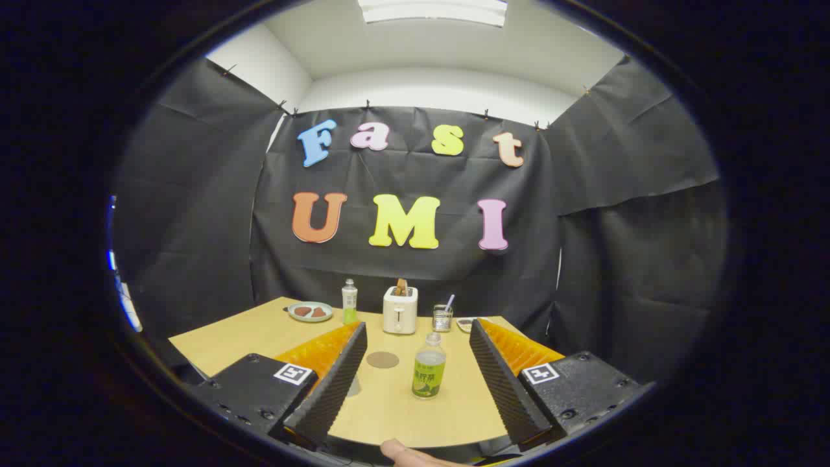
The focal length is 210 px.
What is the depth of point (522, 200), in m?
1.03
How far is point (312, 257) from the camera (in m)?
0.97
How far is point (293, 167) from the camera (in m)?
1.03
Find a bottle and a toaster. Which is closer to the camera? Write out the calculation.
Bottle: pixel (428, 366), depth ~ 30.3 cm
Toaster: pixel (400, 310), depth ~ 68.6 cm
Comparison: 30.3 < 68.6
Closer to the camera: bottle
